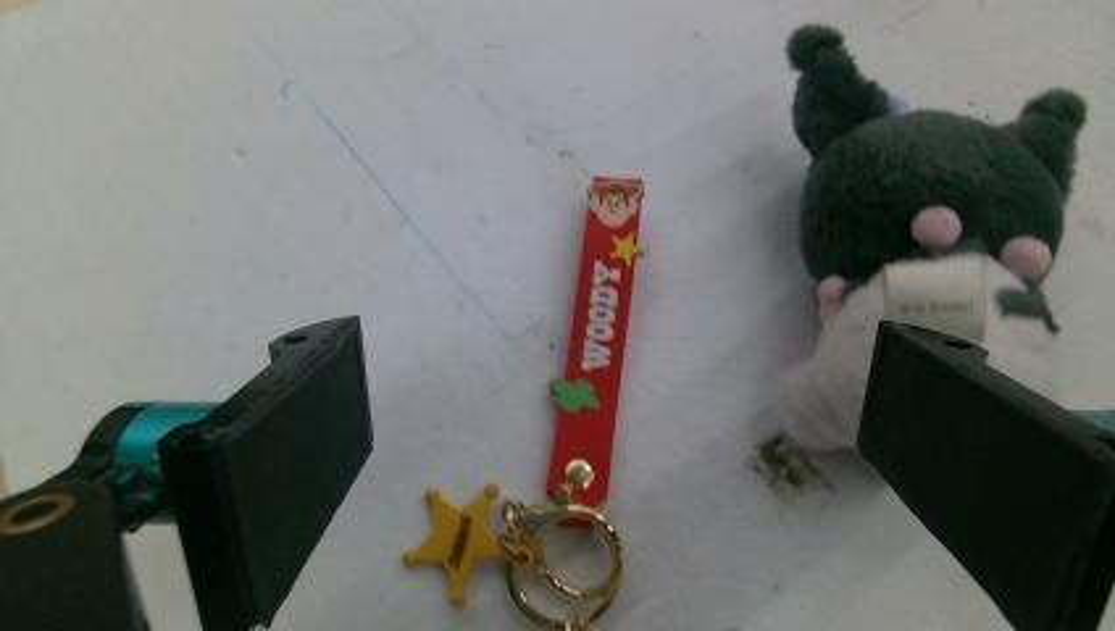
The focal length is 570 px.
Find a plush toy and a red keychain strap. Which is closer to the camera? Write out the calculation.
Plush toy: pixel (934, 185), depth: about 13.6 cm
Red keychain strap: pixel (587, 393), depth: about 16.2 cm
Depths: 13.6 < 16.2
Closer: plush toy
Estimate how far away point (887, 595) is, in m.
0.15
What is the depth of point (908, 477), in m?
0.09
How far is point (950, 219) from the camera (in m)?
0.13
